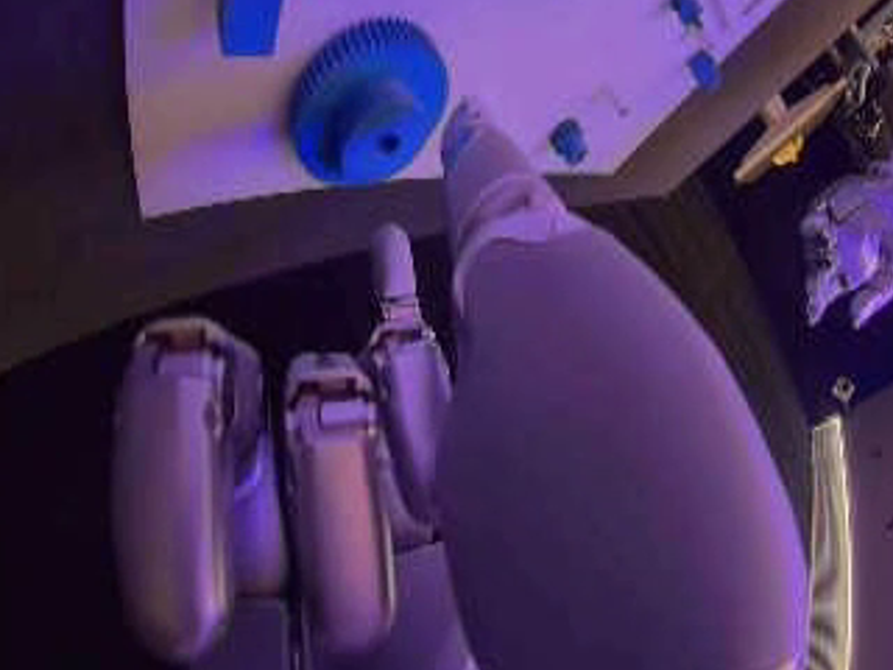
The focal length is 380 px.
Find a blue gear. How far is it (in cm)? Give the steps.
Pixel: (375, 93)
Edges: (304, 165), (429, 41)
Apparent span = sqrt((429 - 304)^2 + (165 - 41)^2) = 176 px
True span ≈ 5.6 cm
Depth = focal length * true span / apparent span = 380 * 5.6 / 176 = 12.1 cm
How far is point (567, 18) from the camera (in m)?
0.150
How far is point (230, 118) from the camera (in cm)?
9.8
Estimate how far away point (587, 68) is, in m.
0.193
